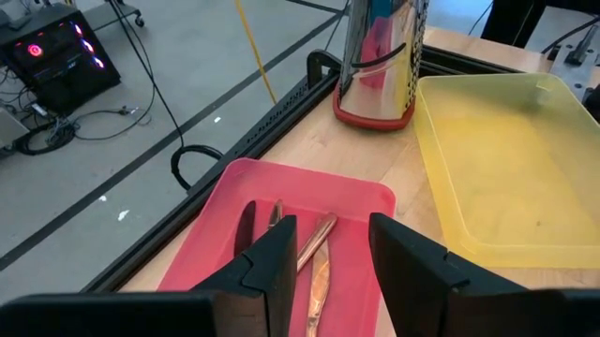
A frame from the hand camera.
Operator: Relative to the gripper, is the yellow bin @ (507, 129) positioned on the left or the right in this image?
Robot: right
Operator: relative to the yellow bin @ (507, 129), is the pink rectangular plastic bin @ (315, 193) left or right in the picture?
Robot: left
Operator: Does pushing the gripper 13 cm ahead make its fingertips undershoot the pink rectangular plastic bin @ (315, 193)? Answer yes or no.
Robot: yes
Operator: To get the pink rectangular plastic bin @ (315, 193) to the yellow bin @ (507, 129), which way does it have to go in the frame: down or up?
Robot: up
